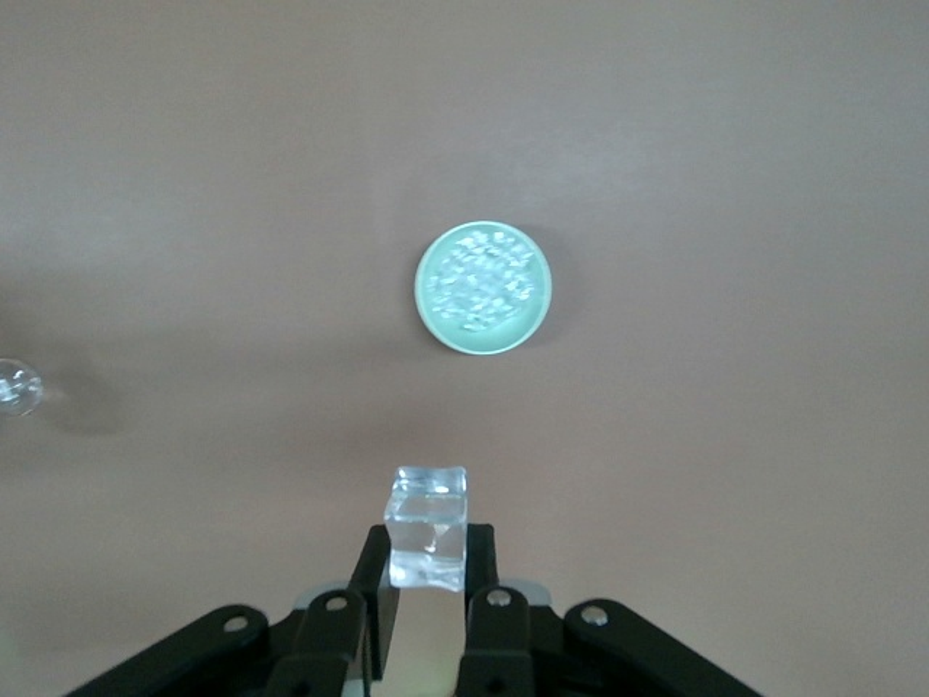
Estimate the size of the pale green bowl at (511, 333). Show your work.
Physical span ≈ 13.8 cm
Edge pixels: (415, 288), (550, 288)
Apparent span = 550 − 415 = 135 px
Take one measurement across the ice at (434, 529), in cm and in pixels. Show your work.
Physical span ≈ 2.1 cm
Edge pixels: (388, 529), (465, 529)
Apparent span = 465 − 388 = 77 px
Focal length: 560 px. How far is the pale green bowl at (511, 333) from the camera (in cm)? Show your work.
Distance from the camera = focal length × physical span ÷ apparent span = 560 × 13.8 ÷ 135 = 57.2 cm
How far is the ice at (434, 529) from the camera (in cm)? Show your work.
Distance from the camera = focal length × physical span ÷ apparent span = 560 × 2.1 ÷ 77 = 15.3 cm
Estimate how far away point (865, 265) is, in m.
0.610
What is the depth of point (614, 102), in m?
0.582
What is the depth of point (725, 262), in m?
0.612
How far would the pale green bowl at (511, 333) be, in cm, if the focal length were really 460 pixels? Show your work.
Distance from the camera = focal length × physical span ÷ apparent span = 460 × 13.8 ÷ 135 = 47.0 cm
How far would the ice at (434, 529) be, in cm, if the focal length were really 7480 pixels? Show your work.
Distance from the camera = focal length × physical span ÷ apparent span = 7480 × 2.1 ÷ 77 = 204.0 cm
